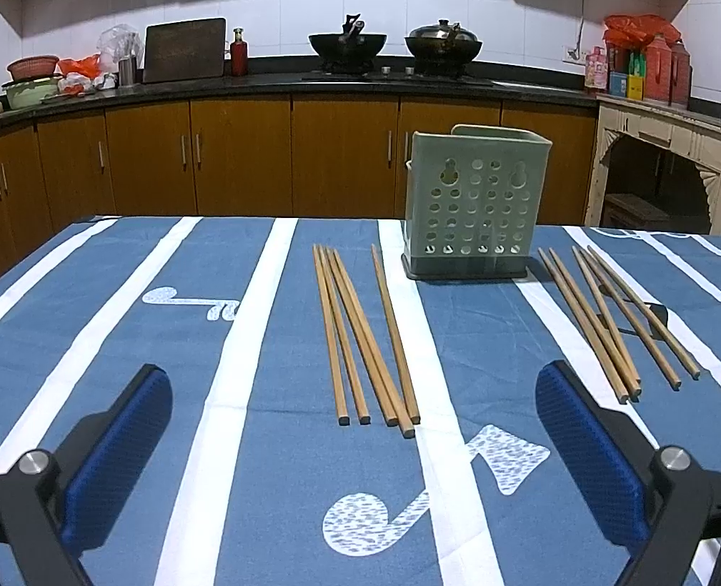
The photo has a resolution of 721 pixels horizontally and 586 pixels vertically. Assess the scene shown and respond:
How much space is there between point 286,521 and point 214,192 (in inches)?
61.47

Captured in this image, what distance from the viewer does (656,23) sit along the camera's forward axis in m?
1.53

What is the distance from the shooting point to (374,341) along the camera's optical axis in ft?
1.09

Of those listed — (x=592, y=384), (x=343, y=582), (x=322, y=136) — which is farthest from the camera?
(x=322, y=136)

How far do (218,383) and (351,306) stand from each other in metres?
0.14

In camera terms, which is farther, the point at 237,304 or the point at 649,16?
the point at 649,16

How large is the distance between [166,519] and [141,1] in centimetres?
236.0

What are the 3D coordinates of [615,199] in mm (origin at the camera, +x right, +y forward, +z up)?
(915, 1354, 314)

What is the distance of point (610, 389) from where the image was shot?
0.28 meters

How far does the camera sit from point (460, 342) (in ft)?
1.12

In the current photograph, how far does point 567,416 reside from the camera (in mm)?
99

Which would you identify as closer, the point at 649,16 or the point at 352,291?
the point at 352,291

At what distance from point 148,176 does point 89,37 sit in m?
1.07

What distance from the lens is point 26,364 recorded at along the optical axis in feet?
0.90

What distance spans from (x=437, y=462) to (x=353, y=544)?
0.234 feet

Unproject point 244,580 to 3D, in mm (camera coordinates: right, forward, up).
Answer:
(-53, 168, -136)

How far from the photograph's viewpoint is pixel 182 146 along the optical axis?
149.0cm

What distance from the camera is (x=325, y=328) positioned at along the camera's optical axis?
1.160ft

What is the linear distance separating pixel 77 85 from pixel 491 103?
194.0 cm

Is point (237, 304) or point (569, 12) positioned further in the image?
point (569, 12)

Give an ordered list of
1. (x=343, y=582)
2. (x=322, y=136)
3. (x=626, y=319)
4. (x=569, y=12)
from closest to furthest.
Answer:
(x=343, y=582)
(x=626, y=319)
(x=322, y=136)
(x=569, y=12)

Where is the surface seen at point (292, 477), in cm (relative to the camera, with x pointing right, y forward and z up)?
(-3.7, 22.6, -10.2)

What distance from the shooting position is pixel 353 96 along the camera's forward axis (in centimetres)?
142.5
